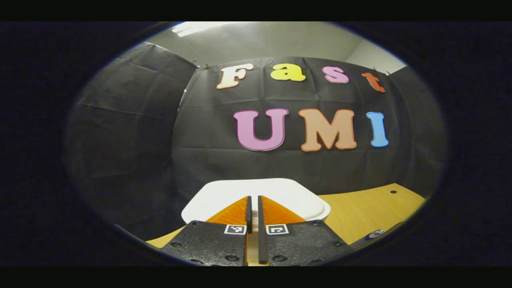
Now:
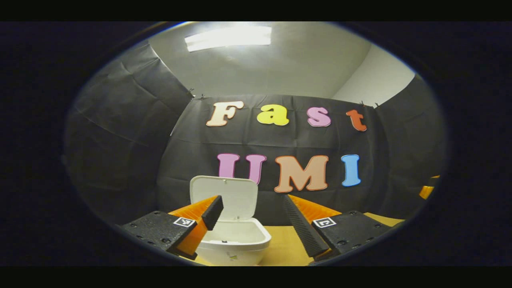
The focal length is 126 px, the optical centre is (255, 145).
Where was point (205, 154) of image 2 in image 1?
[220, 115]
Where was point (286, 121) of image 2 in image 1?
[303, 76]
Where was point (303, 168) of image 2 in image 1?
[329, 122]
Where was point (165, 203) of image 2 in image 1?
[182, 179]
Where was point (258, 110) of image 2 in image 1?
[270, 69]
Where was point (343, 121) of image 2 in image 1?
[361, 80]
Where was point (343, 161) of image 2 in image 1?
[369, 117]
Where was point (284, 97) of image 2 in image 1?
[295, 58]
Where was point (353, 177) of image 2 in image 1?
[381, 137]
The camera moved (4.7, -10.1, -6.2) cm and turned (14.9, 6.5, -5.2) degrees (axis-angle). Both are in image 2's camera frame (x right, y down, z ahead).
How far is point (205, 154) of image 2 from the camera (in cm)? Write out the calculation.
In image 1: (220, 115)
Lens distortion: too large to triangulate
Depth by eye ≈ 81.9 cm
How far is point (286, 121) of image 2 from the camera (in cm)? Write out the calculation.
In image 1: (303, 76)
Lens distortion: too large to triangulate
Depth by eye ≈ 88.7 cm
